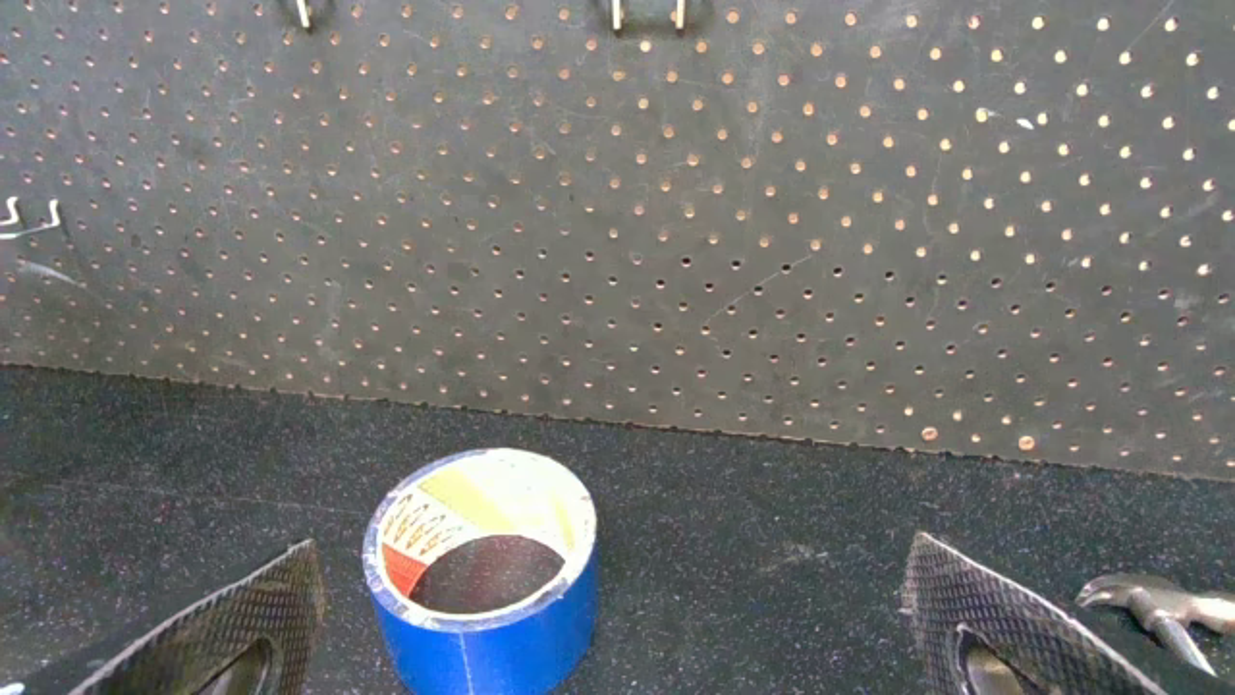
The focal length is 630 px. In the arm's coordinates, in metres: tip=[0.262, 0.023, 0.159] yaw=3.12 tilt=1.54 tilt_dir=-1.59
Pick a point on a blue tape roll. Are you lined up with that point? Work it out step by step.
Blue tape roll: at (483, 568)
Spot straight below the gripper: below the picture
Error right in the picture ≈ -0.060 m
Error up in the picture ≈ 0.126 m
Picture right, in the arm's axes = (cos(yaw), sin(yaw)) = (cos(3.12), sin(3.12)) = (-1.000, 0.022)
Picture up, in the arm's axes = (-sin(yaw), cos(yaw)) = (-0.022, -1.000)
Move = error right * picture right + error up * picture up = -0.060 * (-1.000, 0.022) + 0.126 * (-0.022, -1.000) = (0.057, -0.127) m
Target = tip + move = (0.262, 0.023) + (0.057, -0.127) = (0.319, -0.104) m
Distance to move = sqrt(0.057^2 + (-0.127)^2) = 0.139 m
Lined up (within 0.02 m)? 0.139 >= 0.02, so no
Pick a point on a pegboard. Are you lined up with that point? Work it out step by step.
Pegboard: at (774, 230)
Spot straight below the gripper: below the picture
Error right in the picture ≈ 0.077 m
Error up in the picture ≈ 0.238 m
Picture right, in the arm's axes = (cos(yaw), sin(yaw)) = (cos(3.12), sin(3.12)) = (-1.000, 0.022)
Picture up, in the arm's axes = (-sin(yaw), cos(yaw)) = (-0.022, -1.000)
Move = error right * picture right + error up * picture up = 0.077 * (-1.000, 0.022) + 0.238 * (-0.022, -1.000) = (-0.082, -0.236) m
Target = tip + move = (0.262, 0.023) + (-0.082, -0.236) = (0.180, -0.213) m
Distance to move = sqrt((-0.082)^2 + (-0.236)^2) = 0.250 m
Lined up (within 0.02 m)? 0.250 >= 0.02, so no
